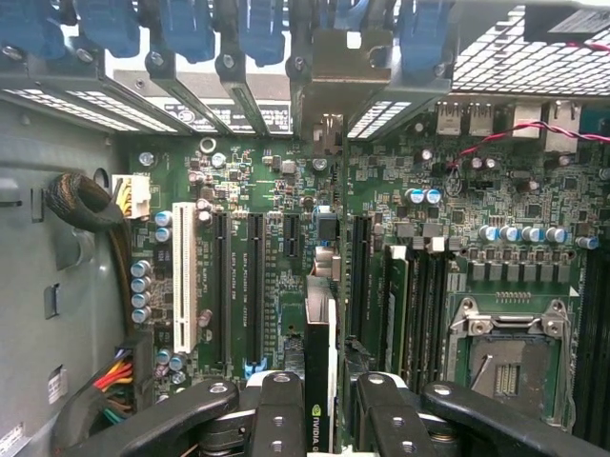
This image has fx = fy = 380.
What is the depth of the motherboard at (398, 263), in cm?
23.0
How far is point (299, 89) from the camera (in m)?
0.11
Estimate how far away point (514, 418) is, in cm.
8.5
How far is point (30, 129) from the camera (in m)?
0.15
